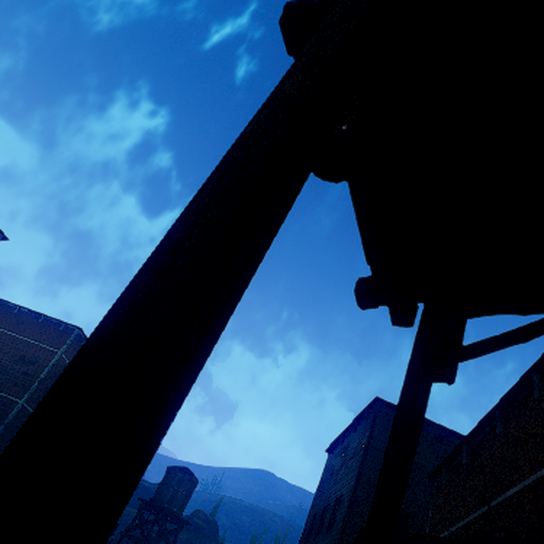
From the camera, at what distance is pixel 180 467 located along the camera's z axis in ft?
108

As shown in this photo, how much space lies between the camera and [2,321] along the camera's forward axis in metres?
33.6

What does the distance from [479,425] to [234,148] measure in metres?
11.5

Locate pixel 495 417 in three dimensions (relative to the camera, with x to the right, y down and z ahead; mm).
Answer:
(5134, 3318, 10195)

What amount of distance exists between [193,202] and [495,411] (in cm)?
1081

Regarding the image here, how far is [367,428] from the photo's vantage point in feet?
63.9

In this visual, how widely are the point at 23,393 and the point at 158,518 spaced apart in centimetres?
1210

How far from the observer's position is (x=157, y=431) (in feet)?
2.47

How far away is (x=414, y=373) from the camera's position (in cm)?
307

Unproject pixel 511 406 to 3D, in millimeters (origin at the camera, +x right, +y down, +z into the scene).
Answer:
(5156, 2894, 9572)

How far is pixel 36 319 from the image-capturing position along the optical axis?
33656mm

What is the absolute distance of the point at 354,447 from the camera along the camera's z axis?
20.3 meters

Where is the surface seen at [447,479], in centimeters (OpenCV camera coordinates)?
(505, 593, 1260)

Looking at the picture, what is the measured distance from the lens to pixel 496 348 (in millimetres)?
3081

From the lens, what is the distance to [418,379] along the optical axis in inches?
119
